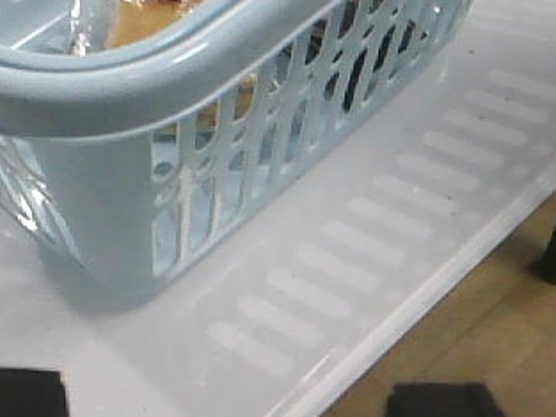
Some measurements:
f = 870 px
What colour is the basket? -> Light blue.
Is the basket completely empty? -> No, there are things in it.
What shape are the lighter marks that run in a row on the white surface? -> They are long, narrow bars with rounded ends.
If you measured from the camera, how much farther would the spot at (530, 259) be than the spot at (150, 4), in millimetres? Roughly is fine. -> 919 millimetres.
